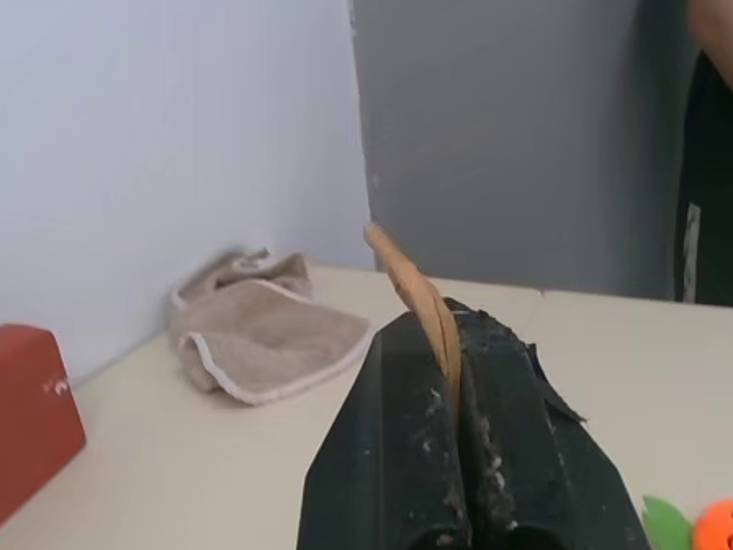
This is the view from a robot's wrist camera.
What is the Euclidean distance between the spot at (342, 285) and the spot at (671, 506) (inches)? Round it.
18 in
how far away is the spot at (80, 454) from the spot at (80, 393)
In inches, please. Round it.
4 in
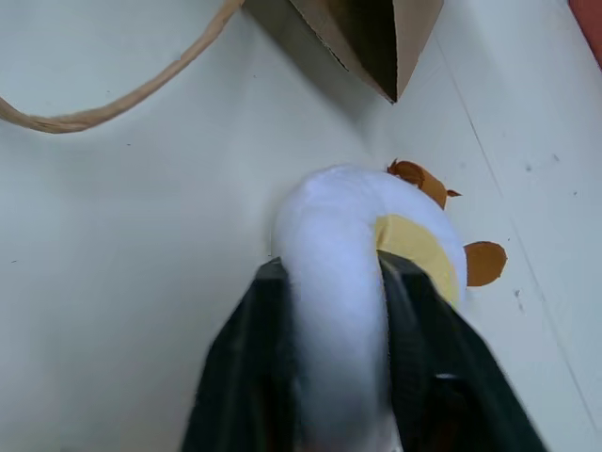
What is the Euclidean distance between the spot at (56, 234) and the spot at (392, 335) (inches)? Round it.
3 in
how far away is the spot at (92, 283) from the egg at (362, 282)
In inches, please. Round it.
3 in
